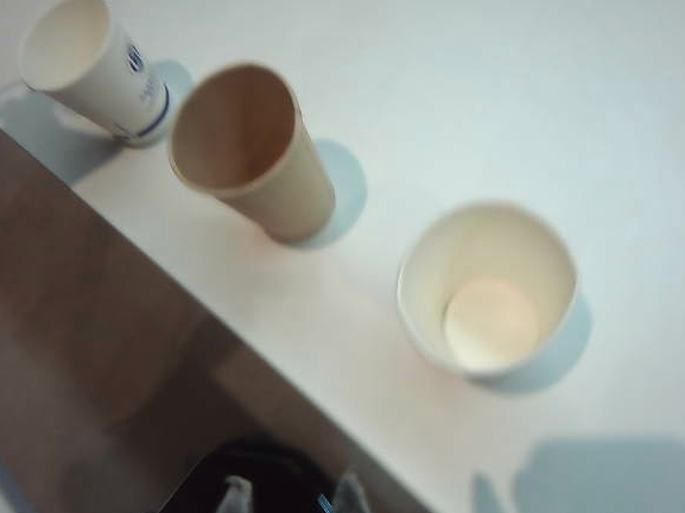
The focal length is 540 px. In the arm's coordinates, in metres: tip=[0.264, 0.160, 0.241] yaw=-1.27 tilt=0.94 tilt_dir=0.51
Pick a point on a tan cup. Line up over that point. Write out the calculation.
Tan cup: at (240, 146)
Where the gripper would land: (438, 480)
Gap right in the image: about -0.110 m
Gap up in the image: about 0.190 m
Image right, in the arm's axes = (cos(yaw), sin(yaw)) = (cos(-1.27), sin(-1.27)) = (0.296, -0.955)
Image up, in the arm's axes = (-sin(yaw), cos(yaw)) = (0.955, 0.296)
Move = gap right * image right + gap up * image up = -0.110 * (0.296, -0.955) + 0.190 * (0.955, 0.296) = (0.149, 0.161) m
Target = tip + move = (0.264, 0.160) + (0.149, 0.161) = (0.413, 0.321) m
Distance to move = sqrt(0.149^2 + 0.161^2) = 0.219 m
Lined up to begin with (within 0.02 m)? 0.219 >= 0.02, so no
